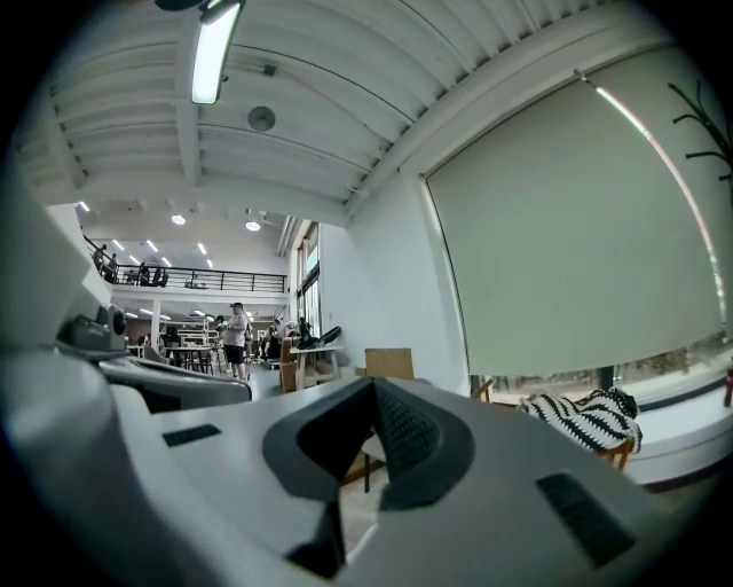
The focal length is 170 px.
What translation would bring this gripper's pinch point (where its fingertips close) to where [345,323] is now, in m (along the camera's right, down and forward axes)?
(-0.361, 0.346, 2.128)

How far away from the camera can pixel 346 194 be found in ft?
6.82

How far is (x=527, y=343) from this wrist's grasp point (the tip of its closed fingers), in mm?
1192

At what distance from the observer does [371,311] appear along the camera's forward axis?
5.828ft

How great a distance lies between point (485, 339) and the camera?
103.9cm

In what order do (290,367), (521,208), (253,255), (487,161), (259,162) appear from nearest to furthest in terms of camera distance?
(521,208), (487,161), (259,162), (290,367), (253,255)

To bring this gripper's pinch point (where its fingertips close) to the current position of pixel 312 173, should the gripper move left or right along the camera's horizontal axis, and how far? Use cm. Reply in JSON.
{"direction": "left", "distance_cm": 68.5}

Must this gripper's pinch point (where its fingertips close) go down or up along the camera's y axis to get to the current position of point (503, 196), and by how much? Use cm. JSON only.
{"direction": "up", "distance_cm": 72.0}

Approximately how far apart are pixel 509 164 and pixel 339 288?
2293 millimetres

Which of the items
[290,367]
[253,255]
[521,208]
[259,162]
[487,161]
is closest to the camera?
[521,208]

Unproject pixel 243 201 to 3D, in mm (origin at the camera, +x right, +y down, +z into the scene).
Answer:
(-1415, -1008, 1483)

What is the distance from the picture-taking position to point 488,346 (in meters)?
1.01

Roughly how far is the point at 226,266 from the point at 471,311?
6.17 m

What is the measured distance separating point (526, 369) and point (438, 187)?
157.9 centimetres

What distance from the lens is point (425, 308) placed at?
1229 mm

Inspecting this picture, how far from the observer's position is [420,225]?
1.29 metres

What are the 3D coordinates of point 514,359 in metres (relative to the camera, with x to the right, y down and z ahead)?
(0.884, 0.411, 0.859)

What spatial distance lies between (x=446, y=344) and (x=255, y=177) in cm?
249.5

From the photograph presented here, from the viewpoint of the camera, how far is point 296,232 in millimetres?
4812

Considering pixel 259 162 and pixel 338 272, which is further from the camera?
pixel 338 272

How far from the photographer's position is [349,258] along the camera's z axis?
221.8 centimetres

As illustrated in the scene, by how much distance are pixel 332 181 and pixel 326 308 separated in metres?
1.90

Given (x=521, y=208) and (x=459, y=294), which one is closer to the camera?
(x=521, y=208)

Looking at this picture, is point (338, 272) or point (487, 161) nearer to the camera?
point (487, 161)

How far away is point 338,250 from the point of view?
2523 millimetres

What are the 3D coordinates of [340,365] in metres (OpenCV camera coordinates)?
(-0.456, 1.005, 2.295)

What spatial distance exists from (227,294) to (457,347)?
6125 mm
